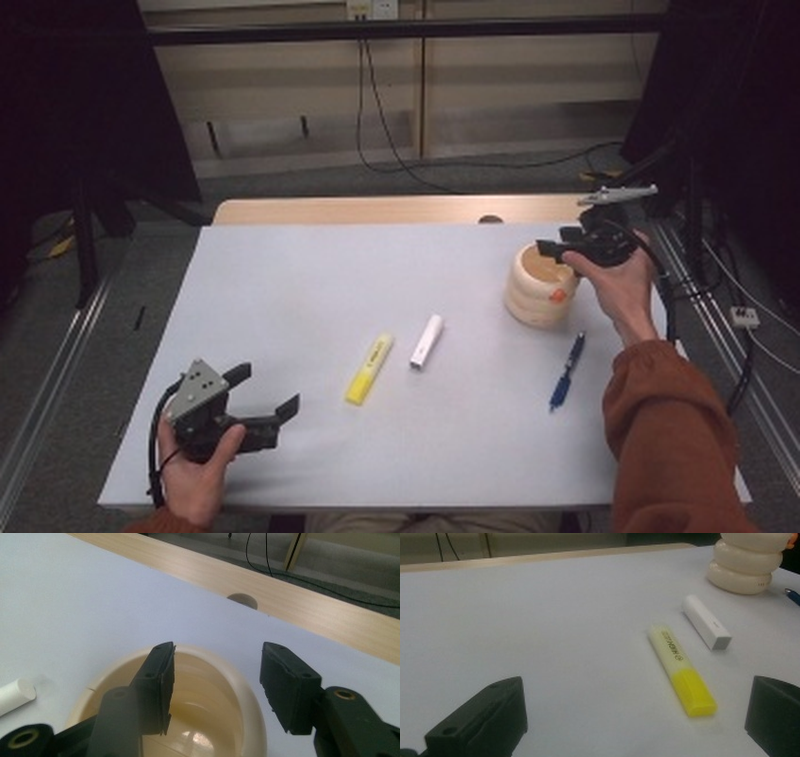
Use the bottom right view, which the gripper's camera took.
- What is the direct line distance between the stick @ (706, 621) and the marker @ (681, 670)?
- ~3.7 inches
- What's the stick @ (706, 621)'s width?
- ~1.0 inches
